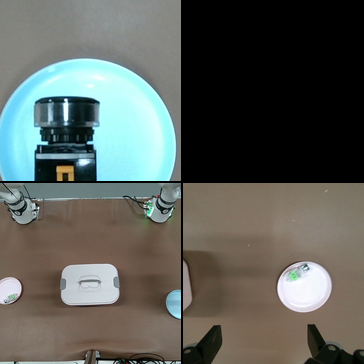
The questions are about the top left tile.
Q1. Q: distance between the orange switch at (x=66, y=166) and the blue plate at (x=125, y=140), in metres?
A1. Approximately 0.184 m.

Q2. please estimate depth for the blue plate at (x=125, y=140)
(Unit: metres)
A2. I'd estimate 0.314 m.

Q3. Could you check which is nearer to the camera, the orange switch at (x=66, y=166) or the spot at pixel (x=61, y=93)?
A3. Going with the orange switch at (x=66, y=166).

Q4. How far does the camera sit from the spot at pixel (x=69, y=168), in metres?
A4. 0.137 m from the camera.

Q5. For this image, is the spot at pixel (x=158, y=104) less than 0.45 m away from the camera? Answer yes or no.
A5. Yes.

